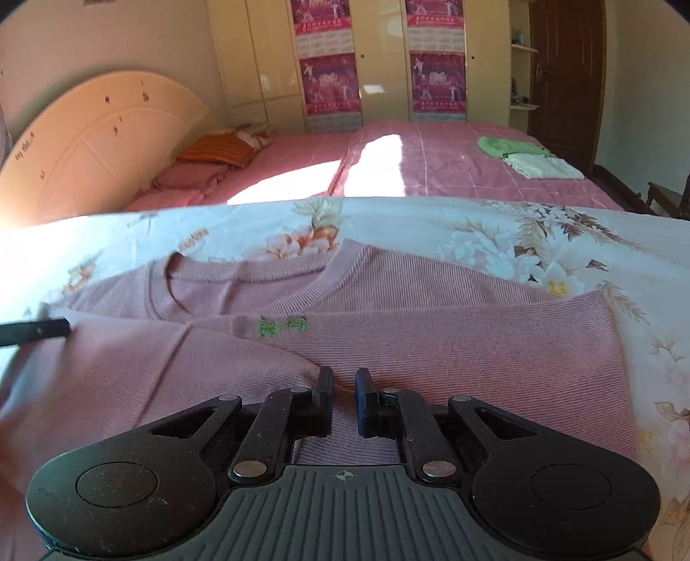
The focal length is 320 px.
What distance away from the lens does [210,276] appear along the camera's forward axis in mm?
254

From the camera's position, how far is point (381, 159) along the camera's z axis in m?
1.122

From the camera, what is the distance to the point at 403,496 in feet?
0.168

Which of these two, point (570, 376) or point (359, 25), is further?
point (359, 25)

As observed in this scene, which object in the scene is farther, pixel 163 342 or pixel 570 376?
pixel 163 342

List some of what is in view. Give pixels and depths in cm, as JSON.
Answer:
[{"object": "sweater", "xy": [453, 345], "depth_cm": 17.8}, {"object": "green folded cloth", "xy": [509, 147], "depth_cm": 113.7}, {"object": "pink cover", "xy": [431, 173], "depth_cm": 98.8}]

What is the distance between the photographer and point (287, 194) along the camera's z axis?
108.3cm

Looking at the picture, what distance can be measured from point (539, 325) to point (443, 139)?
138.8 cm

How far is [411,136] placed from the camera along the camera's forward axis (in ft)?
4.462

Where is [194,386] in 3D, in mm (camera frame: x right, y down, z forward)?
(-90, 52, 171)

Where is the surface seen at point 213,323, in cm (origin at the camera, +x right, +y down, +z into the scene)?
(-8.8, 1.6, 20.2)

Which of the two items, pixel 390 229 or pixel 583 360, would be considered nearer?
pixel 583 360

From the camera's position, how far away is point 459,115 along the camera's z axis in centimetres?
194.3

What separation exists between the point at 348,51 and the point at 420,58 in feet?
1.624

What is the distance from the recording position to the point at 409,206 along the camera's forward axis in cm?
29.9

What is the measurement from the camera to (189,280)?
255 millimetres

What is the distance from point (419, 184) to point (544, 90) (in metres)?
2.323

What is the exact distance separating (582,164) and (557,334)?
3.362m
